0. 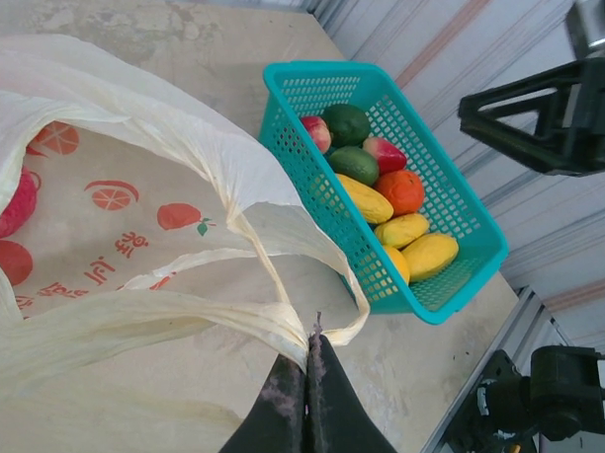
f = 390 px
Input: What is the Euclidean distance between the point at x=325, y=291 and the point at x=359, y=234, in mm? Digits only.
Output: 93
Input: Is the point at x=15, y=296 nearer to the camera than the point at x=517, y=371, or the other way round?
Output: point at x=15, y=296
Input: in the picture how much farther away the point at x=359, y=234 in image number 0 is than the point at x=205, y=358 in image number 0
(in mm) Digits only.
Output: 62
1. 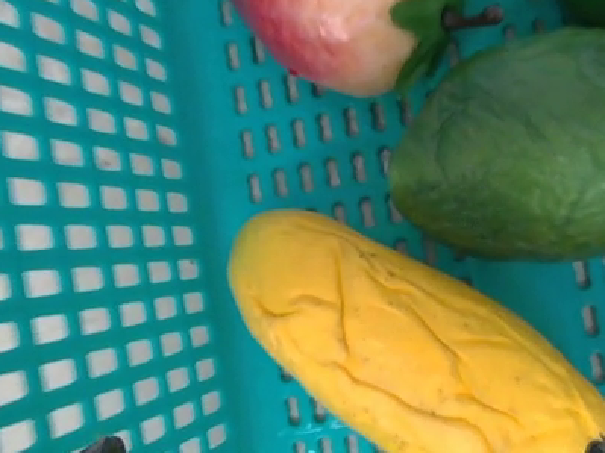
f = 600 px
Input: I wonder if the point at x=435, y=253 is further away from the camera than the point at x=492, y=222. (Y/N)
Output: Y
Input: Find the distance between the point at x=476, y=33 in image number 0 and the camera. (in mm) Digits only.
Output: 668
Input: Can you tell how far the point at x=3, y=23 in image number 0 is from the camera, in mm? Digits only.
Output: 409
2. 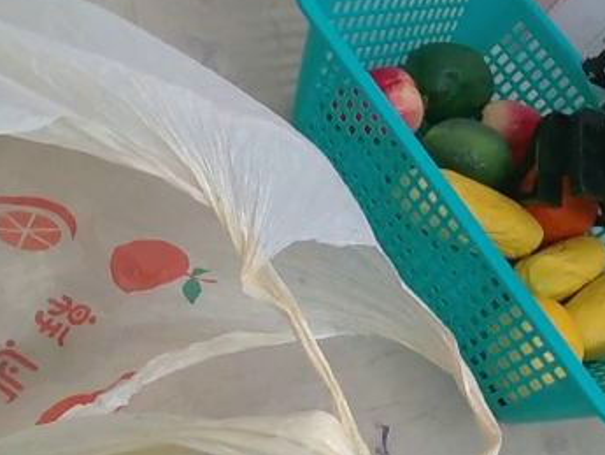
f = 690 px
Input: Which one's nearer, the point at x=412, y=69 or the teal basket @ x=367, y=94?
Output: teal basket @ x=367, y=94
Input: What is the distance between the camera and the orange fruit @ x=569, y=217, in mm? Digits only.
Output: 512
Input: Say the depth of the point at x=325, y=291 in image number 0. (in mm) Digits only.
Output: 470
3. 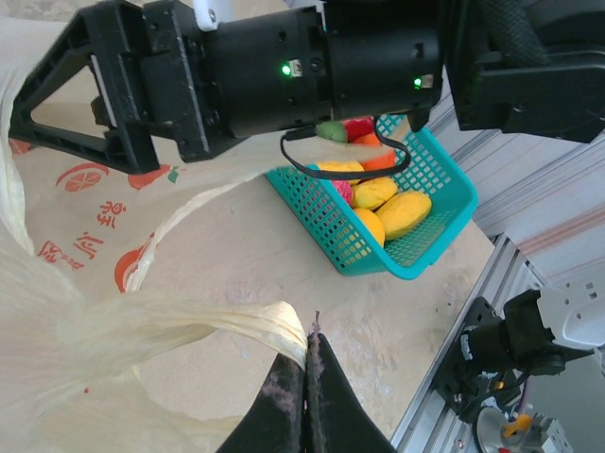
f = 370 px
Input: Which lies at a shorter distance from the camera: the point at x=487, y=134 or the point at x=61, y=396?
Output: point at x=61, y=396
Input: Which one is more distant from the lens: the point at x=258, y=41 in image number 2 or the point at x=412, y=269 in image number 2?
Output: point at x=258, y=41 in image number 2
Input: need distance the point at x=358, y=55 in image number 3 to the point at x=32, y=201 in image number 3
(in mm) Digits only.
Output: 322
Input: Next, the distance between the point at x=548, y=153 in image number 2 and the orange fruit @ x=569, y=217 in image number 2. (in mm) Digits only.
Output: 61
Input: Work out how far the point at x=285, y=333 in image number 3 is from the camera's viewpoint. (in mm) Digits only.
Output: 89
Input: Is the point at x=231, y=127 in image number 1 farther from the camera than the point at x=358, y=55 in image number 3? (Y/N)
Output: Y
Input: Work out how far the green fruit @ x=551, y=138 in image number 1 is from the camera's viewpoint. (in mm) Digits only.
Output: 131
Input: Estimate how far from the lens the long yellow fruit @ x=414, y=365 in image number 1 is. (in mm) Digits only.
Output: 143
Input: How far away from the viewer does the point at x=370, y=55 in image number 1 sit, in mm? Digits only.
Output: 157
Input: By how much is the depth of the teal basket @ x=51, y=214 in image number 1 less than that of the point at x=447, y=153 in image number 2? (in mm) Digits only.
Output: 375
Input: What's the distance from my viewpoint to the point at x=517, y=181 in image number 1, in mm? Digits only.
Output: 135
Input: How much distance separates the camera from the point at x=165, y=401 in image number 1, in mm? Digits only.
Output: 166
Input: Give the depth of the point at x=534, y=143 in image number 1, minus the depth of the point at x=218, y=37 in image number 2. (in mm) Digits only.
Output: -412
